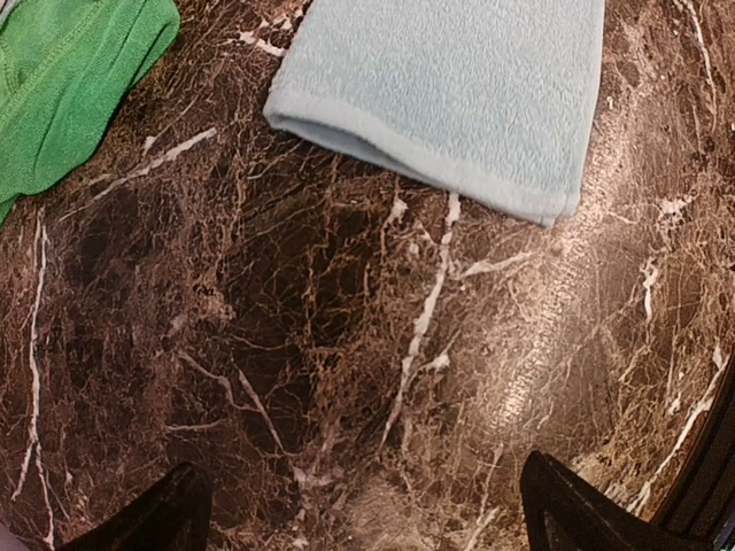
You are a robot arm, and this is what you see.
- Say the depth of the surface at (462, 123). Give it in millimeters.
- roughly 170 millimeters
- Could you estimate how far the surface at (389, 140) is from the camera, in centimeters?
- roughly 17.0 centimeters
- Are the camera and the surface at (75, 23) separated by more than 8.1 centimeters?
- yes
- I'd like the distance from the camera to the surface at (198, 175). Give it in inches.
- roughly 7.2 inches
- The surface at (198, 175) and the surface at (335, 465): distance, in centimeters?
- roughly 15.9 centimeters
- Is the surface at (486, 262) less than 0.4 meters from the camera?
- yes
